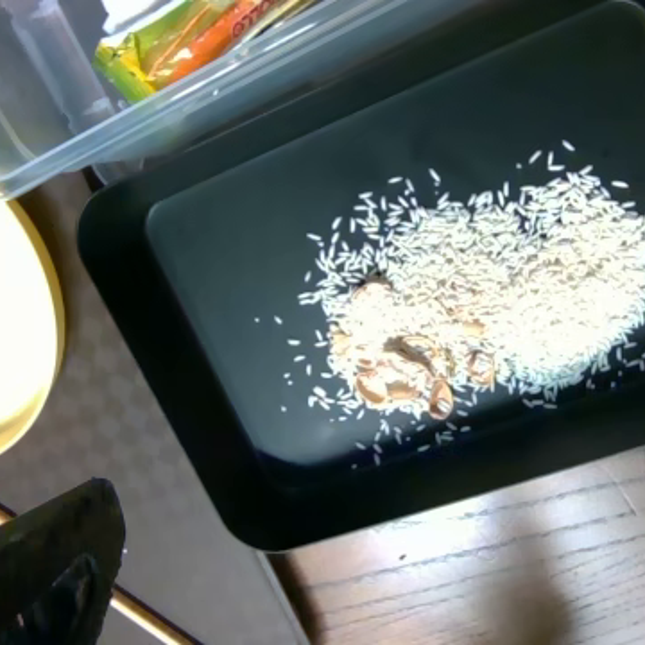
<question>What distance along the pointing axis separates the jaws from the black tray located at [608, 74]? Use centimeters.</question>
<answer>19.4</answer>
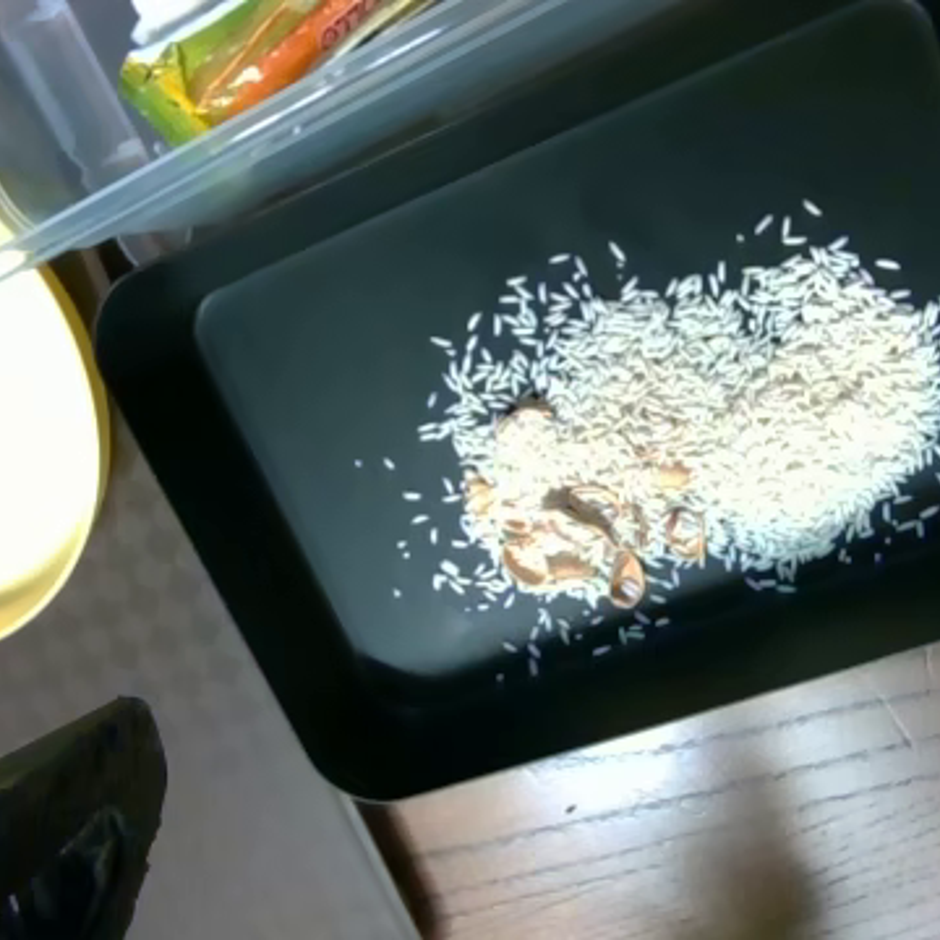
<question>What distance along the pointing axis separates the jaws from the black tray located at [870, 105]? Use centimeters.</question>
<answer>19.4</answer>
